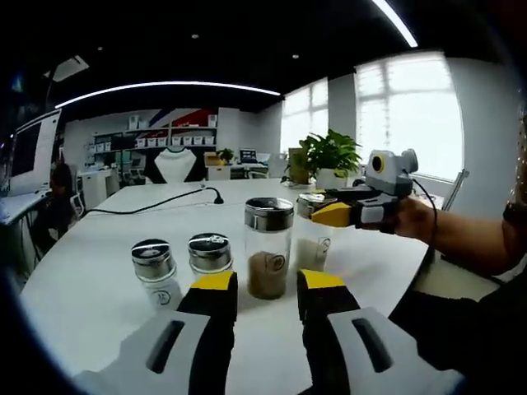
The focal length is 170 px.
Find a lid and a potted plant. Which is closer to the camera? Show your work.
Lid: at (268, 214), depth: about 16.6 cm
Potted plant: at (333, 158), depth: about 88.4 cm
Depths: 16.6 < 88.4
Closer to the camera: lid
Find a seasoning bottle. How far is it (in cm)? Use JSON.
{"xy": [154, 265], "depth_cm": 11.7}
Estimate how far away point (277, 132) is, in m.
4.420
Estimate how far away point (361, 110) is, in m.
2.182
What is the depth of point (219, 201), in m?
0.597
